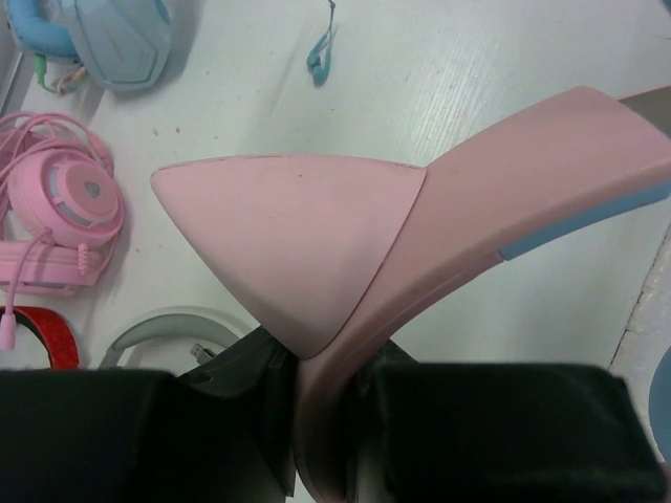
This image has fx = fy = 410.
Figure out the depth difference between the point at (109,258) and the closer point at (271,263) Answer: About 35.4 centimeters.
Assess if the point at (37,467) is at a larger distance from the camera than the point at (477,191). Answer: nope
What's the straight distance from the point at (109,258) over to the point at (654,217)? Answer: It comes to 53.6 centimeters.
Which is the more distant of the point at (155,246) and the point at (654,217)? Answer: That's the point at (155,246).
the point at (362,173) further than 5.6 centimeters from cam Answer: yep
What's the 3D distance the point at (155,246) to the point at (271,263)? Answer: About 40.7 centimeters.
